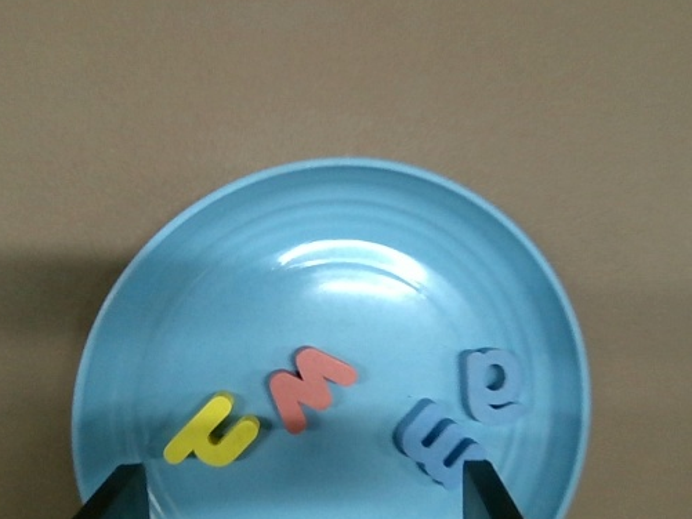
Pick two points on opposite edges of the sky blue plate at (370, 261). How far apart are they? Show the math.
Actual size: about 19.2 cm
Edge pixels: (78, 380), (587, 380)
Size in the image = 587 - 78 = 509 px
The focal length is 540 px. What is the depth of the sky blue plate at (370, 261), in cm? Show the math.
Distance = focal length * actual size / size in the image = 540 * 19.2 / 509 = 20.4 cm
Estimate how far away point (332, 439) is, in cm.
22.0
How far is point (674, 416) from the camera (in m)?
0.25
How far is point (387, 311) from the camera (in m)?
0.22
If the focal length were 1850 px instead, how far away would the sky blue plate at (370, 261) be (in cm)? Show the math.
Distance = focal length * actual size / size in the image = 1850 * 19.2 / 509 = 69.8 cm
